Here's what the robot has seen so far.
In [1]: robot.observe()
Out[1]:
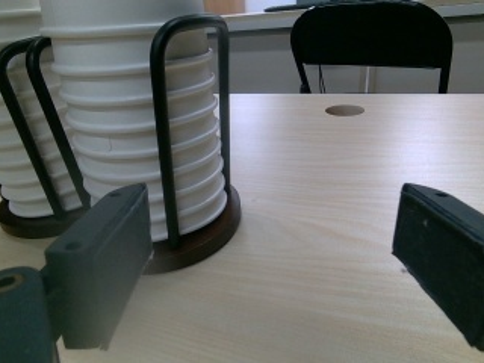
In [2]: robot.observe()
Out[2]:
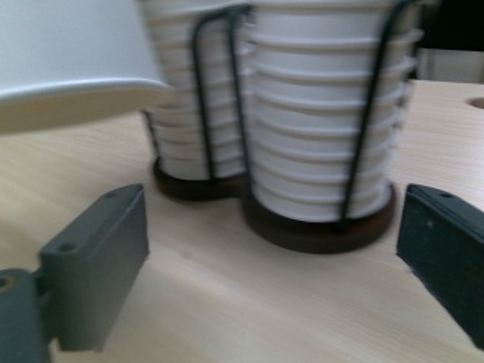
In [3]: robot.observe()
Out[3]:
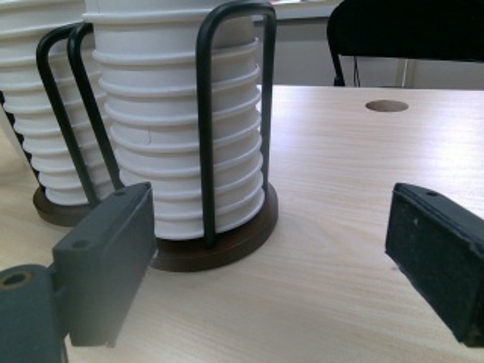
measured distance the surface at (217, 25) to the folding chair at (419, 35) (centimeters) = 88
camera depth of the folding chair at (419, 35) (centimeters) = 82
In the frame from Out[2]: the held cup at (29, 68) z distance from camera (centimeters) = 11
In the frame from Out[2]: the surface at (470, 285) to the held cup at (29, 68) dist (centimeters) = 14
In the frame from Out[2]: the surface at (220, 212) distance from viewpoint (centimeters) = 24
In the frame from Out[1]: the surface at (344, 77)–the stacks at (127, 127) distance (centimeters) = 151
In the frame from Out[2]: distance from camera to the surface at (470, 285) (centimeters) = 7
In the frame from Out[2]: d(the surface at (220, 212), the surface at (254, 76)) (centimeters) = 10
